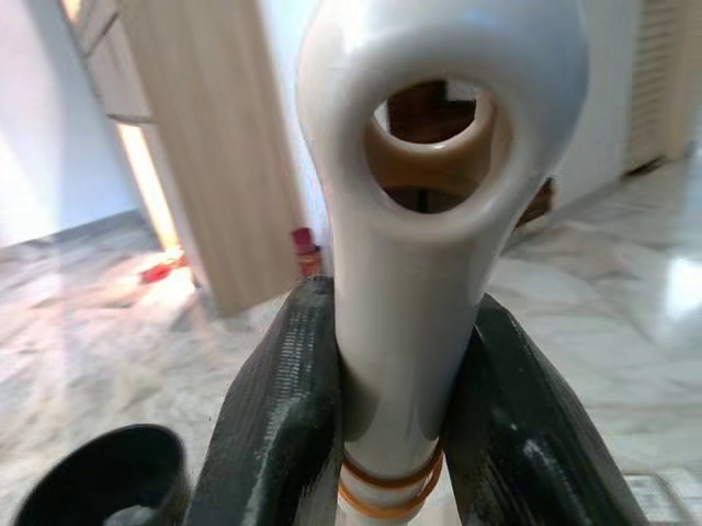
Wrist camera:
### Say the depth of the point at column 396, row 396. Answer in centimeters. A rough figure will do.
7

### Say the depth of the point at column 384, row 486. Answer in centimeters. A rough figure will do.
9

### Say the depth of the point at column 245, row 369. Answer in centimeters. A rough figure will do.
7

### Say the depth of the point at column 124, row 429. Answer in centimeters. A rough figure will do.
85

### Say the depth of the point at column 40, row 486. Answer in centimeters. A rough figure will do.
78

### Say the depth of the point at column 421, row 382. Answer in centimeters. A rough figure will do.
7

